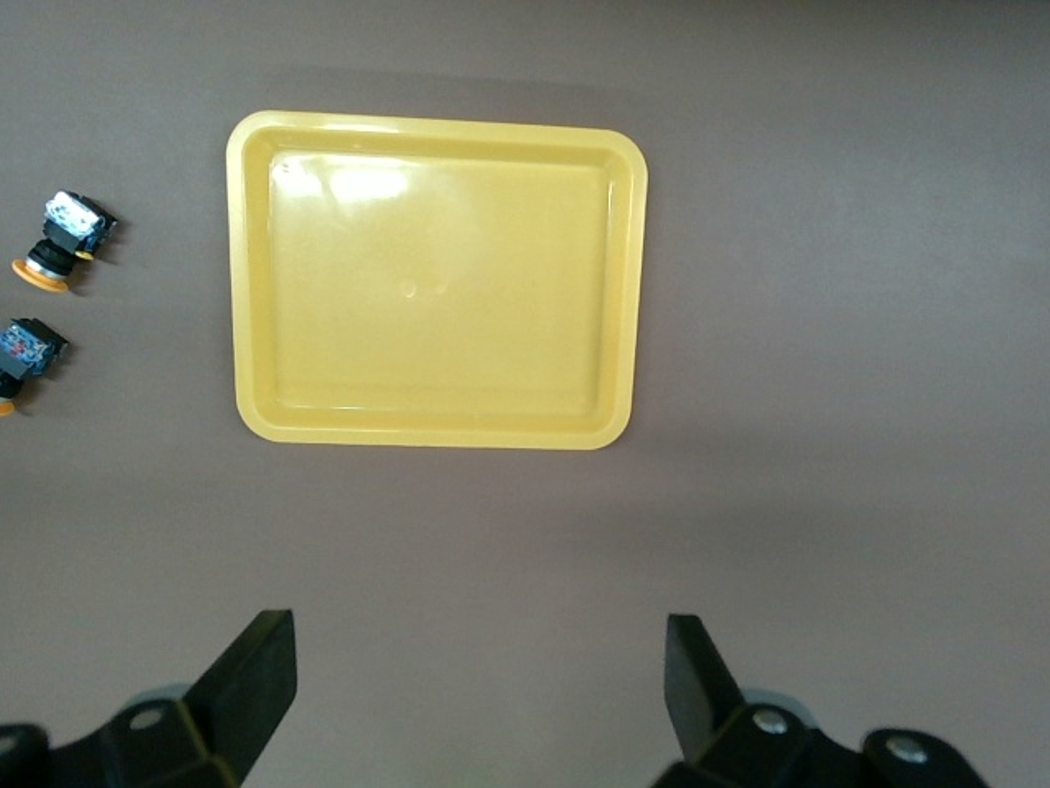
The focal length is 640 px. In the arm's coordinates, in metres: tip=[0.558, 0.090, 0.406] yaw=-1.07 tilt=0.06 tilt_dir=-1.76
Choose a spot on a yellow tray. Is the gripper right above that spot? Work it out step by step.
Yellow tray: pixel (435, 281)
Going straight down, the gripper lands at: (490, 392)
Error right in the image ≈ -0.046 m
Error up in the image ≈ 0.098 m
Image right, in the arm's axes = (cos(yaw), sin(yaw)) = (cos(-1.07), sin(-1.07)) = (0.480, -0.877)
Image up, in the arm's axes = (-sin(yaw), cos(yaw)) = (0.877, 0.480)
Move = error right * image right + error up * image up = -0.046 * (0.480, -0.877) + 0.098 * (0.877, 0.480) = (0.064, 0.087) m
Goal = tip + move = (0.558, 0.090) + (0.064, 0.087) = (0.622, 0.177) m
Distance to move = sqrt(0.064^2 + 0.087^2) = 0.108 m
Lined up (within 0.02 m)? 0.108 >= 0.02, so no
